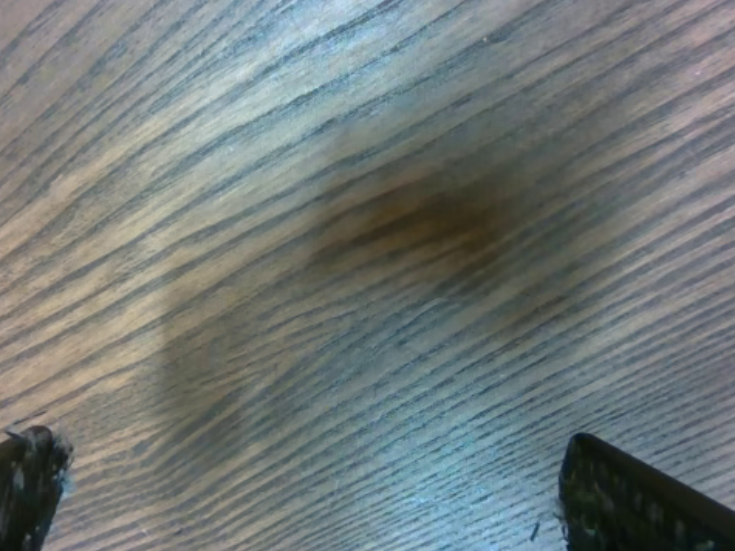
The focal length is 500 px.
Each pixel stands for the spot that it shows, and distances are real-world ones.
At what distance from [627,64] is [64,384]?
0.553ft

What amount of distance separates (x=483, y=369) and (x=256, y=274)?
64 millimetres

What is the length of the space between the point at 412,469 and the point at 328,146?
0.296 ft

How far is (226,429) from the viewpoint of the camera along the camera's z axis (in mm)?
142

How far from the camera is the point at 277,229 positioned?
0.127 m

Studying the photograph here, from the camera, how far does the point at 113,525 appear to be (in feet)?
0.501

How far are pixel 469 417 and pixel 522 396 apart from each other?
0.014 meters

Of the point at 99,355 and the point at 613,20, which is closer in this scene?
the point at 613,20

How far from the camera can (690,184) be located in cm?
11.9

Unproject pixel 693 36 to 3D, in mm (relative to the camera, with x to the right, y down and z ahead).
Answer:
(69, -51, 112)

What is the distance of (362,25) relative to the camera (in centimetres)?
11.4

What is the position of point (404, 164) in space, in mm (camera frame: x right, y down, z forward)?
(9, -26, 121)

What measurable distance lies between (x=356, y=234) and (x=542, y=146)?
0.047 metres

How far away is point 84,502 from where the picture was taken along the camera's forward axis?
151 millimetres

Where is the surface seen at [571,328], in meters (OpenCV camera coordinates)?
(0.050, 0.013, 0.129)

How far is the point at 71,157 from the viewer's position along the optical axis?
0.124 meters

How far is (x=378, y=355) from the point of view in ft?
0.438

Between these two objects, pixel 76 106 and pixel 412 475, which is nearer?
pixel 76 106

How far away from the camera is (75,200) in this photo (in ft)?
0.417

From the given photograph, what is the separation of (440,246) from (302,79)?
5.2cm
